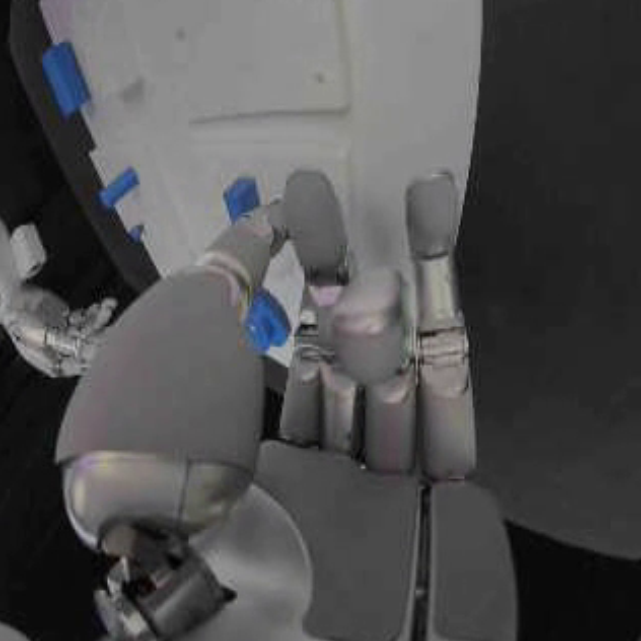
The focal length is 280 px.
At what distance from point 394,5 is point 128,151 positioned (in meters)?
0.24

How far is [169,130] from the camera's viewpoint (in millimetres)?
156

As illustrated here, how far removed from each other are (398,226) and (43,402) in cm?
124.6

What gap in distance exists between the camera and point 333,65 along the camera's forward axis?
0.09 meters

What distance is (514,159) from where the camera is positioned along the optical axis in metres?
0.09

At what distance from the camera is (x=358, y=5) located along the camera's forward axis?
74mm

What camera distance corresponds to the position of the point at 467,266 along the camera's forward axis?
129 millimetres

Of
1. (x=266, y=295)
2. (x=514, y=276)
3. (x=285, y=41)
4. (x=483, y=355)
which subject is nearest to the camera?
(x=285, y=41)

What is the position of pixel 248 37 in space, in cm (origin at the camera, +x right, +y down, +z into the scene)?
(-2.7, -9.6, 9.0)

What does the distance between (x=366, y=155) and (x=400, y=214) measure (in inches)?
1.08

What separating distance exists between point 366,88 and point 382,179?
3.4 centimetres

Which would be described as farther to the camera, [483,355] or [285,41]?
[483,355]

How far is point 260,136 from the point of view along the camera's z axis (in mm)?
130

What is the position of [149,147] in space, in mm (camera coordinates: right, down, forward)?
(-139, -114, 181)

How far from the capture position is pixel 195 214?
0.21 m

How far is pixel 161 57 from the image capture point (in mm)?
115

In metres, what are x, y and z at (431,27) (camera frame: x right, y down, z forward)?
(0.042, -0.078, 0.071)

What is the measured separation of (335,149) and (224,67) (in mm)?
64

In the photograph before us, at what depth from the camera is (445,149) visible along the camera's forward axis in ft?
0.32

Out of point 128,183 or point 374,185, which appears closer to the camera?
point 374,185

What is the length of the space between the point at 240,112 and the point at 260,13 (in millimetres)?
43

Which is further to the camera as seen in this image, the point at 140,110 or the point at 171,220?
the point at 171,220

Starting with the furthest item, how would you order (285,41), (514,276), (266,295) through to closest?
(266,295)
(514,276)
(285,41)
